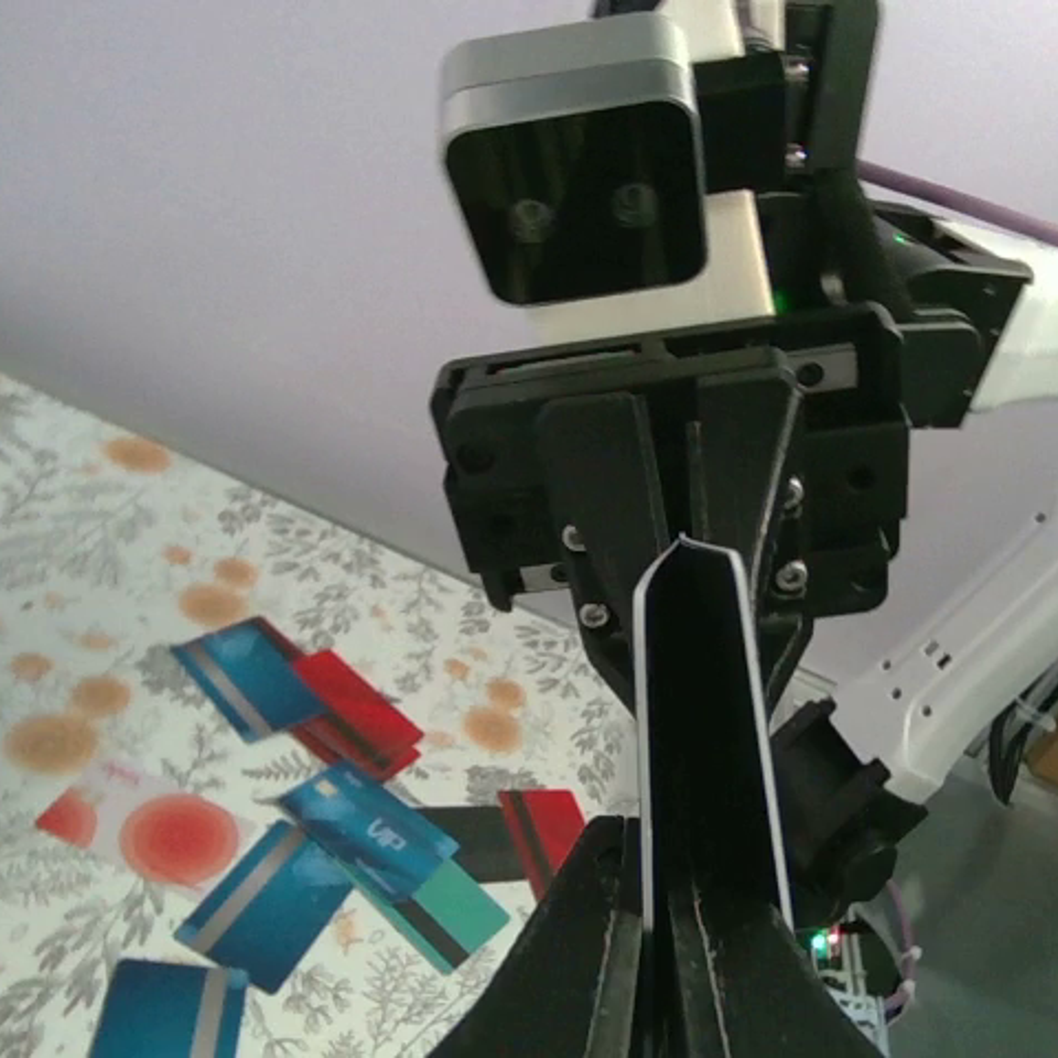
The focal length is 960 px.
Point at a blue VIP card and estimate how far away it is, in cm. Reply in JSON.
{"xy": [263, 913], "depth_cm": 44.9}
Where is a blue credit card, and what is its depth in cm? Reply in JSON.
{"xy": [342, 805], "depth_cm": 52.2}
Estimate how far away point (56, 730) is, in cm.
48.3
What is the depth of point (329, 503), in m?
0.815
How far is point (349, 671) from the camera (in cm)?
61.3
